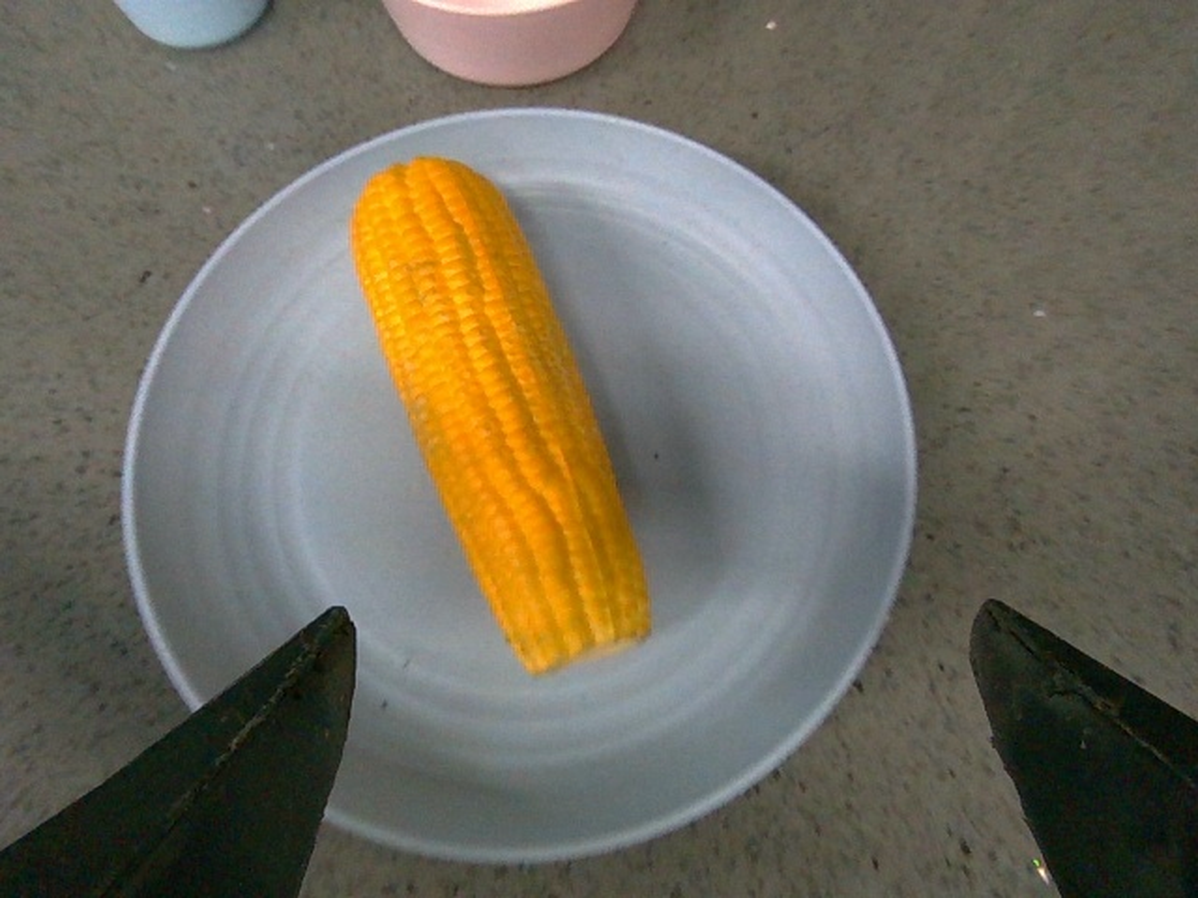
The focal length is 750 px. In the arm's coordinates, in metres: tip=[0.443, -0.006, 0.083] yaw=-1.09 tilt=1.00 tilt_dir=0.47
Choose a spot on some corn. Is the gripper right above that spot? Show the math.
Corn: at (476, 350)
Going straight down, the gripper lands at: (613, 732)
Error right in the picture ≈ -0.039 m
Error up in the picture ≈ 0.087 m
Picture right, in the arm's axes = (cos(yaw), sin(yaw)) = (cos(-1.09), sin(-1.09)) = (0.462, -0.887)
Picture up, in the arm's axes = (-sin(yaw), cos(yaw)) = (0.887, 0.462)
Move = error right × picture right + error up × picture up = -0.039 × (0.462, -0.887) + 0.087 × (0.887, 0.462) = (0.059, 0.075) m
Goal = tip + move = (0.443, -0.006) + (0.059, 0.075) = (0.502, 0.069) m
Distance to move = √(0.059² + 0.075²) = 0.095 m
Lined up (within 0.02 m)? 0.095 ≥ 0.02, so no
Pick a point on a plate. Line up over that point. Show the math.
Plate: at (738, 360)
Going straight down, the gripper lands at: (613, 732)
Error right in the picture ≈ 0.039 m
Error up in the picture ≈ 0.113 m
Picture right, in the arm's axes = (cos(yaw), sin(yaw)) = (cos(-1.09), sin(-1.09)) = (0.462, -0.887)
Picture up, in the arm's axes = (-sin(yaw), cos(yaw)) = (0.887, 0.462)
Move = error right × picture right + error up × picture up = 0.039 × (0.462, -0.887) + 0.113 × (0.887, 0.462) = (0.118, 0.018) m
Goal = tip + move = (0.443, -0.006) + (0.118, 0.018) = (0.561, 0.012) m
Distance to move = √(0.118² + 0.018²) = 0.119 m
Lined up already (within 0.02 m)? 0.119 ≥ 0.02, so no
